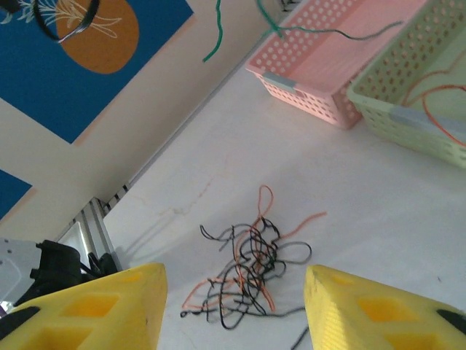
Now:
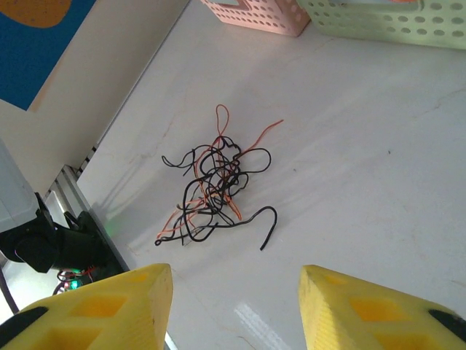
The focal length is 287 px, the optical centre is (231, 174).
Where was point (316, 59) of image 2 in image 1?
[365, 158]
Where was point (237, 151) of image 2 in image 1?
[276, 235]
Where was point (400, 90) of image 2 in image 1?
[454, 214]
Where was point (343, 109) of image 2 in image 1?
[391, 218]
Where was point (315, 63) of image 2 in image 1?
[364, 162]
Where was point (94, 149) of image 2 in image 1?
[125, 188]
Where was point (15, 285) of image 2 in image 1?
hidden
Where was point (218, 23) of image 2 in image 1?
[266, 95]
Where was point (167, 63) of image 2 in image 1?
[210, 120]
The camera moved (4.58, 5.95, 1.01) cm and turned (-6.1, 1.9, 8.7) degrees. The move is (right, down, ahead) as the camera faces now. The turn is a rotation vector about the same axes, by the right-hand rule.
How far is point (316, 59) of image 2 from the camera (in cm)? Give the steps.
In image 1: (365, 158)
Lens distortion: small
Without the rotation = (365, 158) rotated by (6.1, -1.9, -8.7) degrees = (349, 108)
Disparity in y = 108 − 59 = 49 px
Pixels from centre = 108 − 174 = -66 px
Depth = (focal length × move down − pixels from centre × move ahead) / disparity = (287 × 5.95 − (-66) × 1.01) / 49 = (1707.65 − (-66.66)) / 49 = 1774.31 / 49 = 36.2 cm
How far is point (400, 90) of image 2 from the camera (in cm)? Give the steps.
In image 1: (454, 214)
Lens distortion: small
Without the rotation = (454, 214) rotated by (6.1, -1.9, -8.7) degrees = (440, 150)
Disparity in y = 150 − 90 = 60 px
Pixels from centre = 150 − 174 = -24 px
Depth = (focal length × move down − pixels from centre × move ahead) / disparity = (287 × 5.95 − (-24) × 1.01) / 60 = (1707.65 − (-24.24)) / 60 = 1731.89 / 60 = 28.9 cm
